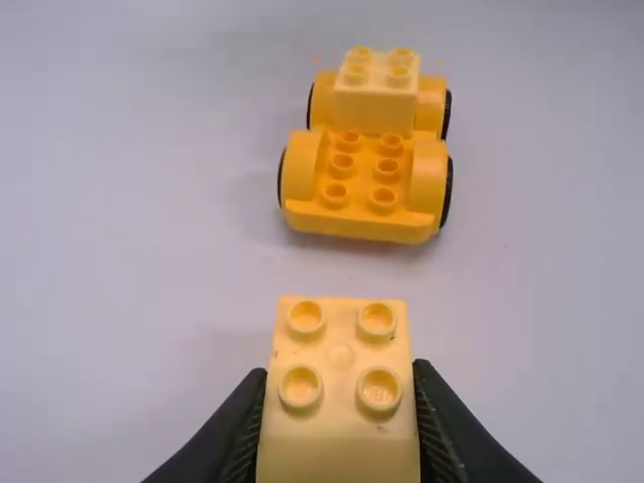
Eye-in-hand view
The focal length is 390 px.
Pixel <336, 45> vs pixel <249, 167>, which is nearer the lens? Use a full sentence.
When pixel <336, 45> and pixel <249, 167> are compared by distance to the camera, the closer is pixel <249, 167>.
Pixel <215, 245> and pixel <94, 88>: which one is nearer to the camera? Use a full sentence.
In the depth comparison of pixel <215, 245> and pixel <94, 88>, the closer one is pixel <215, 245>.
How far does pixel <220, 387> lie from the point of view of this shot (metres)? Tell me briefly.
Pixel <220, 387> has a depth from the camera of 0.117 metres.
